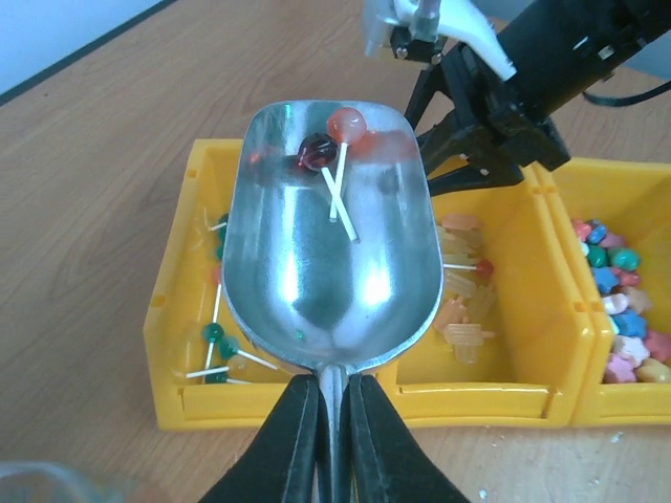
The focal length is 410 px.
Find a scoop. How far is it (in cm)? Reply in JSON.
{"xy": [333, 304], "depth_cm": 11.4}
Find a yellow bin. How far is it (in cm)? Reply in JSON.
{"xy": [623, 194], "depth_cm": 32.5}
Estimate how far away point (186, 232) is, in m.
0.24
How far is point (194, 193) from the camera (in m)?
0.25
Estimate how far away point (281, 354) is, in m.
0.10
